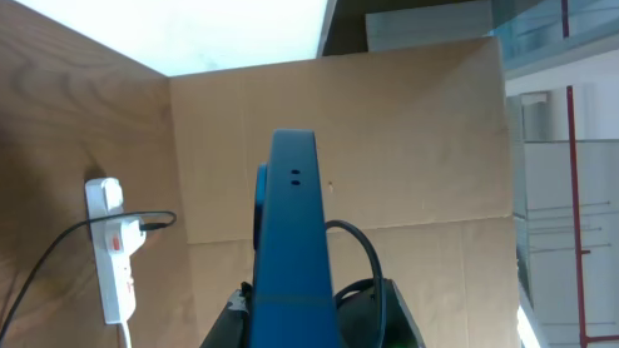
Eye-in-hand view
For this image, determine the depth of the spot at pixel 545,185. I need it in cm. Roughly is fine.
Its depth is about 305cm.
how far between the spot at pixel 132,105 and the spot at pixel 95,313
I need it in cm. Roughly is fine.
Just about 37cm.
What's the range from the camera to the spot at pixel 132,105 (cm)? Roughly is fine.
Roughly 72cm.
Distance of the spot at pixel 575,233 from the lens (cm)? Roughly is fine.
Approximately 306cm.
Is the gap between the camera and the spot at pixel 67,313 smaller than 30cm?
no
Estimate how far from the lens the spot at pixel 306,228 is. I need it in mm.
Approximately 91mm.
